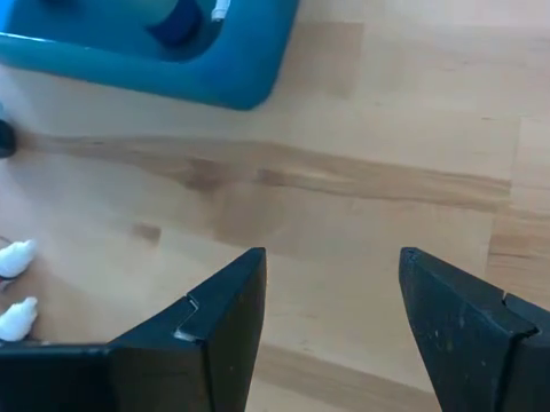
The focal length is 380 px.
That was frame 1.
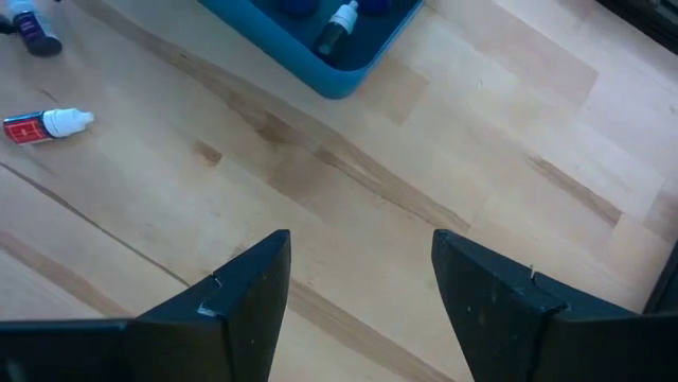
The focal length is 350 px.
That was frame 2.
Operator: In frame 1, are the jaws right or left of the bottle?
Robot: Right
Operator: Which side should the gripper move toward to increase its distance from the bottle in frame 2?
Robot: Right
